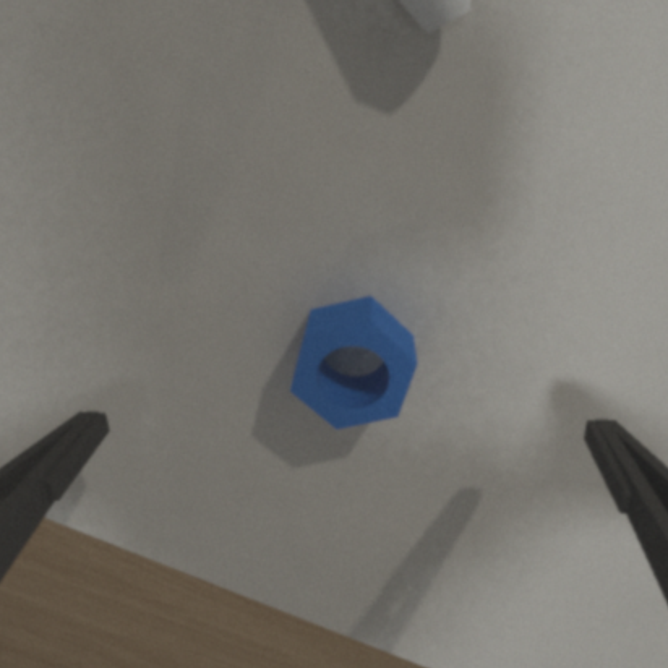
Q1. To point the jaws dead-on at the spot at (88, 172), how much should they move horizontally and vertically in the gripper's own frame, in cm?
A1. left: 5.6, then up: 5.0

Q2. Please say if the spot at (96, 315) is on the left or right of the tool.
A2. left

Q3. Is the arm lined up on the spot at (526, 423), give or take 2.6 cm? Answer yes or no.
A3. no

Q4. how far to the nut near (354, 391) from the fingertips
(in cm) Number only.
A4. 1.5

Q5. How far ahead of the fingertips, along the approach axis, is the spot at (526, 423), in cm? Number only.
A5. 2.3

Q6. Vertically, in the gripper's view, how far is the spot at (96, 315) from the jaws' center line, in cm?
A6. up: 1.5

